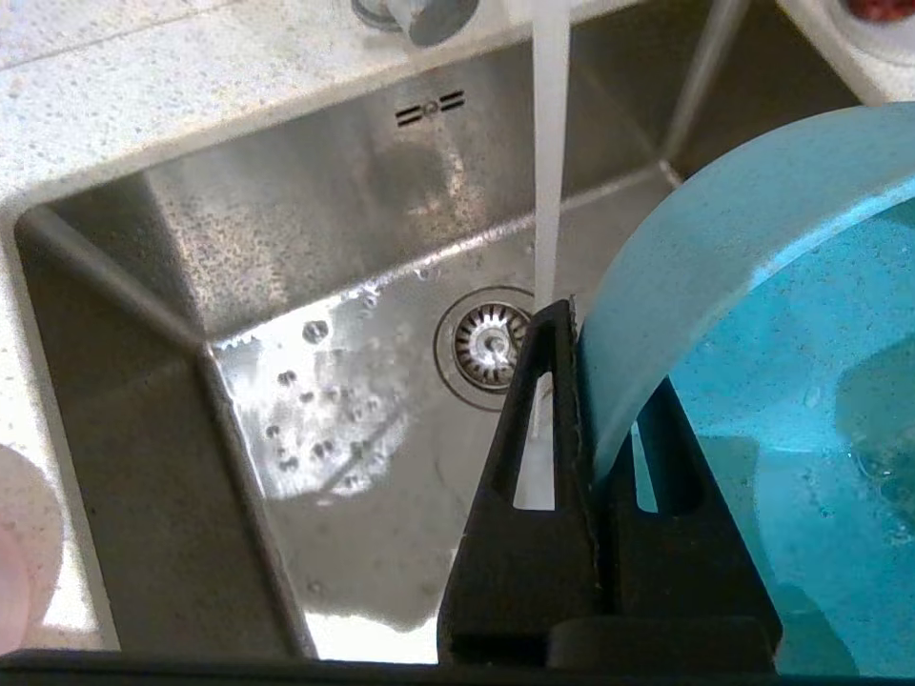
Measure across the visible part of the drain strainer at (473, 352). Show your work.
Physical size: about 11.0 cm
Edge pixels: (459, 398), (496, 286)
Apparent size = sqrt((496 - 459)^2 + (398 - 286)^2) = 118 px
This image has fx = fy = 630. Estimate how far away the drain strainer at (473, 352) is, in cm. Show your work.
Depth = focal length * physical size / apparent size = 630 * 11.0 / 118 = 58.7 cm
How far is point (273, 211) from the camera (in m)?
0.439
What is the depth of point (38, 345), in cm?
31.4
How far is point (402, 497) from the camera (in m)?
0.507
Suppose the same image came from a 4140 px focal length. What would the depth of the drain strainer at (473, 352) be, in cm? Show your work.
Depth = focal length * physical size / apparent size = 4140 * 11.0 / 118 = 385.9 cm
